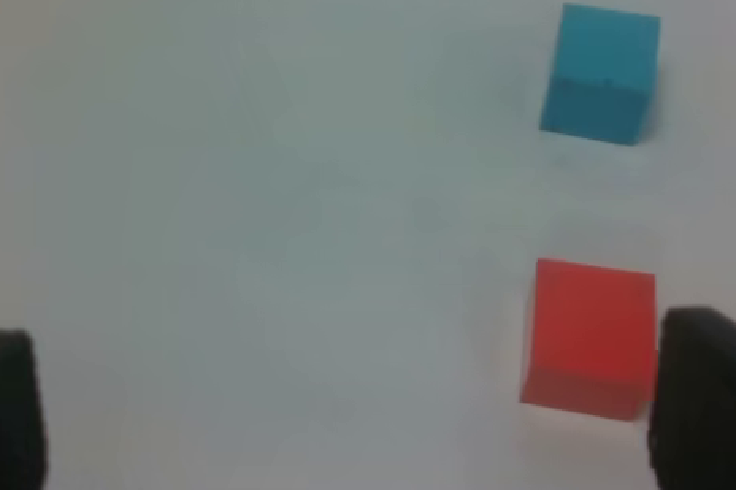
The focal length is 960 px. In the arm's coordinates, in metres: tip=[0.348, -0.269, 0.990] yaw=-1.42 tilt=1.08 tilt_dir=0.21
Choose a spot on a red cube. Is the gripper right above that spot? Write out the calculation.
Red cube: pixel (589, 336)
Where the gripper would land: below the image
Offset right in the image ~ 0.079 m
Offset up in the image ~ 0.093 m
Image right, in the arm's axes = (cos(yaw), sin(yaw)) = (cos(-1.42), sin(-1.42)) = (0.150, -0.989)
Image up, in the arm's axes = (-sin(yaw), cos(yaw)) = (0.989, 0.150)
Move = offset right * image right + offset up * image up = 0.079 * (0.150, -0.989) + 0.093 * (0.989, 0.150) = (0.104, -0.064) m
New position = tip + move = (0.348, -0.269) + (0.104, -0.064) = (0.452, -0.333) m
Distance to move = sqrt(0.104**2 + (-0.064)**2) = 0.122 m
Lined up (within 0.02 m)? 0.122 >= 0.02, so no
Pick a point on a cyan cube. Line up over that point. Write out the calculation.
Cyan cube: pixel (603, 73)
Where the gripper would land: below the image
Offset right in the image ~ 0.104 m
Offset up in the image ~ 0.199 m
Image right, in the arm's axes = (cos(yaw), sin(yaw)) = (cos(-1.42), sin(-1.42)) = (0.150, -0.989)
Image up, in the arm's axes = (-sin(yaw), cos(yaw)) = (0.989, 0.150)
Move = offset right * image right + offset up * image up = 0.104 * (0.150, -0.989) + 0.199 * (0.989, 0.150) = (0.212, -0.073) m
New position = tip + move = (0.348, -0.269) + (0.212, -0.073) = (0.560, -0.342) m
Distance to move = sqrt(0.212**2 + (-0.073)**2) = 0.224 m
Lined up to begin with (within 0.02 m)? 0.224 >= 0.02, so no
